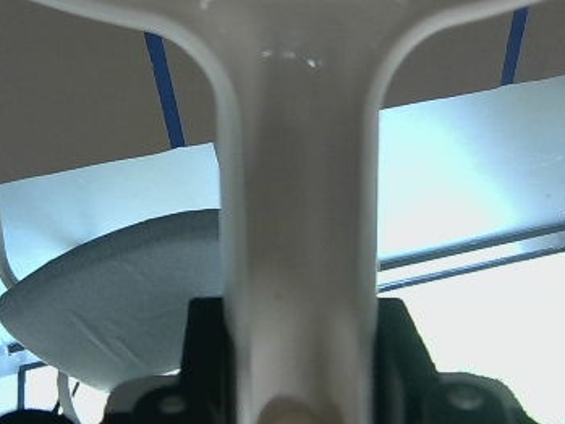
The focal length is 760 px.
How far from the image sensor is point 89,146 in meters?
0.506

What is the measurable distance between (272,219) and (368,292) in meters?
0.023

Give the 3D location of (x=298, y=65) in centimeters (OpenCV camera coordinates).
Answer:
(0.3, -2.7, 14.0)

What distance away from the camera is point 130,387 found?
129mm

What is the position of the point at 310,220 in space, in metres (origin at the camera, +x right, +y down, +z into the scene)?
(0.005, 0.002, 0.141)

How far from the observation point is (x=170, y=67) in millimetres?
475

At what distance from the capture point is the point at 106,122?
0.493 m

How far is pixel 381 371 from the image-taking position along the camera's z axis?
14.6cm

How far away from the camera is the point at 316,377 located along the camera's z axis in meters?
0.145

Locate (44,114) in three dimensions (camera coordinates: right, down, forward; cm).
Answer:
(-15.3, -6.3, 47.7)

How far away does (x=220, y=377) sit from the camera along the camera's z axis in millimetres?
132

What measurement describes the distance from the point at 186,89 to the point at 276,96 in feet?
1.190

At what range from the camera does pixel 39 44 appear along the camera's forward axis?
436 millimetres

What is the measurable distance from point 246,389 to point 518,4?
0.091m

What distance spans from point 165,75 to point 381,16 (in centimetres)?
35.0

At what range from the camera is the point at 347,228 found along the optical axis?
142mm
